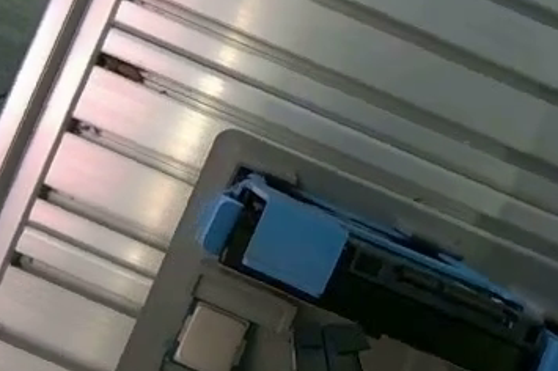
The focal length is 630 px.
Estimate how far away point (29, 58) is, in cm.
34.5
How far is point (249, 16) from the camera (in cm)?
34.9
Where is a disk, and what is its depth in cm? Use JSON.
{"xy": [382, 271], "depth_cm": 19.0}
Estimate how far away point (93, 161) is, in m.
0.346
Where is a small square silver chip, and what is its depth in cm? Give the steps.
Position in the image: (211, 343)
Endpoints: (183, 329), (240, 355)
Size in pixels = √((240 − 183)² + (355 − 329)²) = 63 px
Real size ≈ 3.3 cm
Distance from the camera = focal length × real size / size in pixels = 630 × 3.3 / 63 = 33.0 cm
